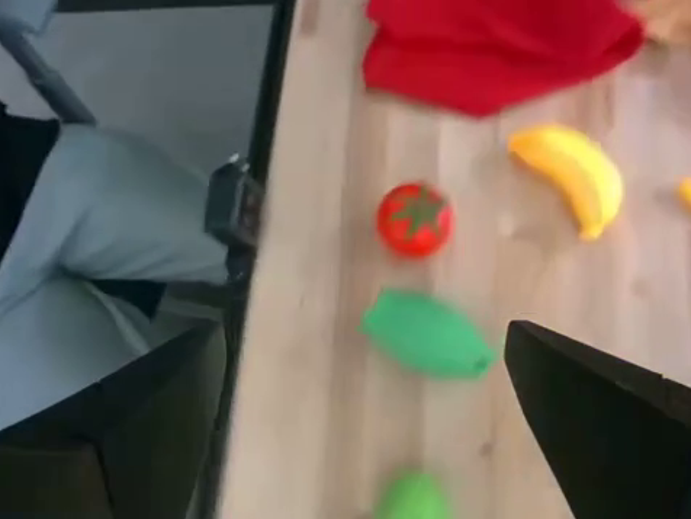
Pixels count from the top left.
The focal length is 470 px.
<question>Measured from the gripper's fingertips, which is closer: the red cloth seen at column 471, row 55 or the banana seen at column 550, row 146?</question>
<answer>The banana</answer>
<question>Which way along the image's horizontal axis does the tomato seen at column 415, row 212 need to go to meet the banana? Reply with left or right.</question>
<answer>Right</answer>
<question>Picture the gripper moving 0.4 m forward the way it points: would its fingertips end up short of the tomato seen at column 415, row 212? Reply YES or NO.</question>
<answer>NO</answer>
<question>is the red cloth seen at column 471, row 55 down or up from the tomato seen at column 415, row 212 in the frame</question>
<answer>Up</answer>
